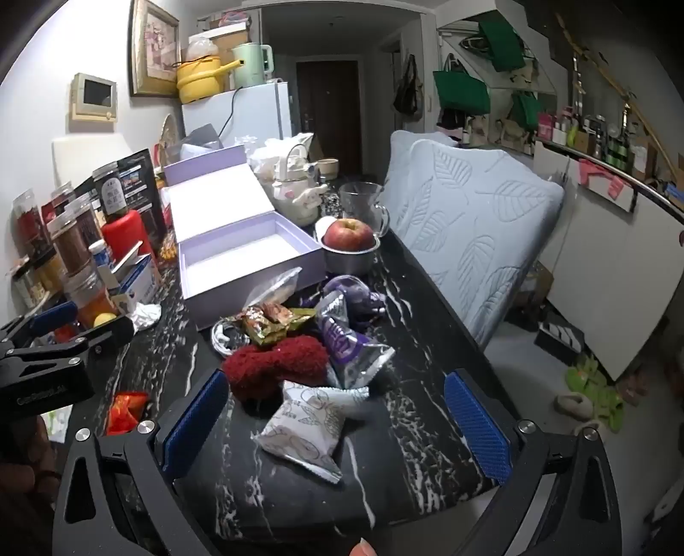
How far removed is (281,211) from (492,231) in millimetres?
450

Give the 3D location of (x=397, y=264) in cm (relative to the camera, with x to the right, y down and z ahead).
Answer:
(10.9, -4.8, 46.0)

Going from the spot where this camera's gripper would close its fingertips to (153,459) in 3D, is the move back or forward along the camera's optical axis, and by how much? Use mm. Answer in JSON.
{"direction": "back", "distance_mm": 81}

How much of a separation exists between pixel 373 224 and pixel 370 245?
0.344 feet

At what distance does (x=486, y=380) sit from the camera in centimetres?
26.0

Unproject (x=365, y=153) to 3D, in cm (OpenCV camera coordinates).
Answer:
(44.3, -214.1, 366.5)

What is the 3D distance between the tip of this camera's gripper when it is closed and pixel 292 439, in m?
0.11

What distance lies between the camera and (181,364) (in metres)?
0.30

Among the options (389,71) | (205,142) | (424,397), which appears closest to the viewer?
(424,397)

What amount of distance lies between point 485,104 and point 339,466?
7.491 ft

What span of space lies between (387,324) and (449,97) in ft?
6.35

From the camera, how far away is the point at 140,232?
1.388ft

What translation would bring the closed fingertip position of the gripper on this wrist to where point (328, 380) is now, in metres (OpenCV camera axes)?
(-0.010, 0.060, 0.148)

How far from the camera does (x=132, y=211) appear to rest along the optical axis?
40.6 cm

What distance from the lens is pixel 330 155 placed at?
3.66 m

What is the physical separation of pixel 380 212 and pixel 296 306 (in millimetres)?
237

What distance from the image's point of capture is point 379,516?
0.16 meters

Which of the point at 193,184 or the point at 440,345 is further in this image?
the point at 193,184

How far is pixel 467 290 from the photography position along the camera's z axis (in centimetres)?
46.8

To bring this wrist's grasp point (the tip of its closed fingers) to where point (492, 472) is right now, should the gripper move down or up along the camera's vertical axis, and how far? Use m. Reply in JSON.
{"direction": "down", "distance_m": 0.022}

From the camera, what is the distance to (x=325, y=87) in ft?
9.84

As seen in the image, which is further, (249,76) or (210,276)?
(249,76)

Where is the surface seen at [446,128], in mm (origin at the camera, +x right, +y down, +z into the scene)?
(837, -1252, 1607)

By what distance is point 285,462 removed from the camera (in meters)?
0.20

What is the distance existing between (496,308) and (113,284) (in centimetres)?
66.5

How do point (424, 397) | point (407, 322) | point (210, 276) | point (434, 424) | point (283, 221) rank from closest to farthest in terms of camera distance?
point (434, 424), point (424, 397), point (407, 322), point (210, 276), point (283, 221)

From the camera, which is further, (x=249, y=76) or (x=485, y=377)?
(x=249, y=76)
